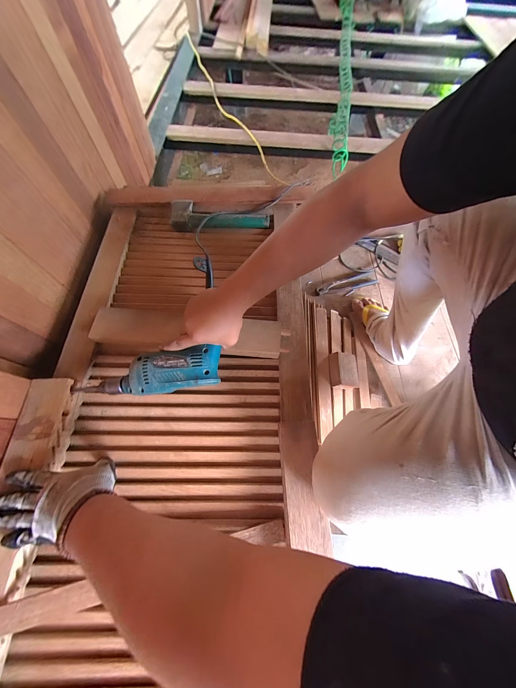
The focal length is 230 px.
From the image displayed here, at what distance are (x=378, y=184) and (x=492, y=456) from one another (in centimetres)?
33.6

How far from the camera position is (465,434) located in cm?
27.5

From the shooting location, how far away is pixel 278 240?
0.319 meters

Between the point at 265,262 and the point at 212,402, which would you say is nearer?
the point at 265,262

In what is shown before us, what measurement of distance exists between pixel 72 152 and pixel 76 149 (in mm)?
17

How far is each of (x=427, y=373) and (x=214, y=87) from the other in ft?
5.778

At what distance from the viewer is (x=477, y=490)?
9.46 inches

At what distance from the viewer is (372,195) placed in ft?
0.882

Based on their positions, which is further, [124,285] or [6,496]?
[124,285]

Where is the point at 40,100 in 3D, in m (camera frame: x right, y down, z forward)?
(-0.439, -0.491, 0.459)

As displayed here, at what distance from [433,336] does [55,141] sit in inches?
43.30

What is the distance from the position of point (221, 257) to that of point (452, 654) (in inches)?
24.62

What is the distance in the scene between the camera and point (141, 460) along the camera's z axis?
40.1cm

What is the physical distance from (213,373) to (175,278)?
11.90 inches

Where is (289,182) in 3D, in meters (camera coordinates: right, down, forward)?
(0.316, -1.635, 2.306)

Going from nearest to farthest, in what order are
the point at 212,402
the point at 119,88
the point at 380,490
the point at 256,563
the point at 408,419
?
the point at 256,563, the point at 380,490, the point at 408,419, the point at 212,402, the point at 119,88

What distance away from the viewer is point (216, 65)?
1.602m

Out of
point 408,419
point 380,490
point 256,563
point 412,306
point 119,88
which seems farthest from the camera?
point 119,88

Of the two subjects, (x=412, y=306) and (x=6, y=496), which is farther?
(x=412, y=306)

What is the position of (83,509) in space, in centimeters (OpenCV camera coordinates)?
(-19.8, 18.7, 25.7)

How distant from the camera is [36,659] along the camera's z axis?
304 mm

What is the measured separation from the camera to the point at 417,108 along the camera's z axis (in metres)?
1.564

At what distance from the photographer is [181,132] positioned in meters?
1.102
